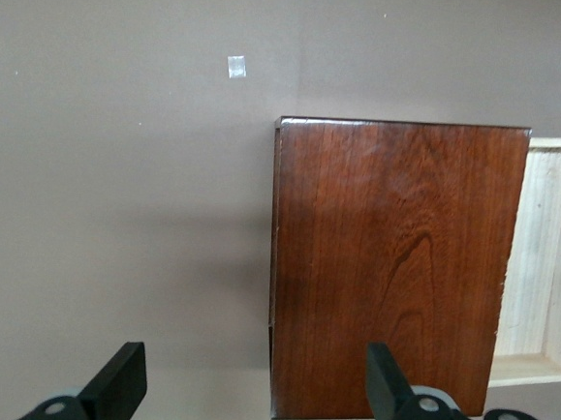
what is distance of the surface at 401,388 to the camera
Report lengths in cm. A rough figure will do. Write numbers in words. eleven centimetres
What is the distance between the camera and the surface at 554,57, in cm? A rough figure will do. Write numbers in words. fifty-seven centimetres
The surface at 0,268 is how far from the camera, in cm? A rough figure will do. Write numbers in words. fifty-nine centimetres
